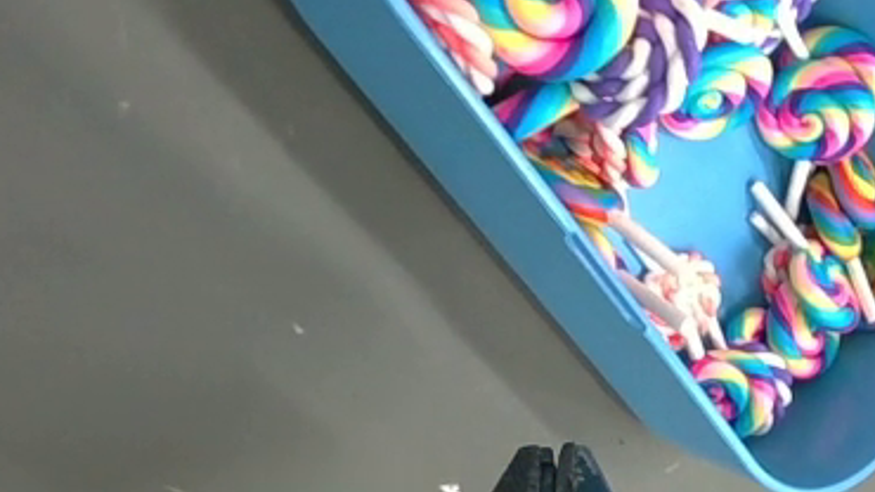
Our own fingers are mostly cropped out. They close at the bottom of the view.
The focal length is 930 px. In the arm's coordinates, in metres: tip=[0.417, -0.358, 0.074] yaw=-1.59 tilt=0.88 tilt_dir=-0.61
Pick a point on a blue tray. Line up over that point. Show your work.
Blue tray: at (845, 422)
Where the gripper would land: (414, 407)
Offset right in the picture ≈ 0.101 m
Offset up in the picture ≈ -0.012 m
Picture right, in the arm's axes = (cos(yaw), sin(yaw)) = (cos(-1.59), sin(-1.59)) = (-0.019, -1.000)
Picture up, in the arm's axes = (-sin(yaw), cos(yaw)) = (1.000, -0.019)
Move = offset right × picture right + offset up × picture up = 0.101 × (-0.019, -1.000) + (-0.012) × (1.000, -0.019) = (-0.014, -0.101) m
Target = tip + move = (0.417, -0.358) + (-0.014, -0.101) = (0.403, -0.459) m
Distance to move = √((-0.014)² + (-0.101)²) = 0.102 m
Lined up before the move (within 0.02 m)? 0.102 ≥ 0.02, so no
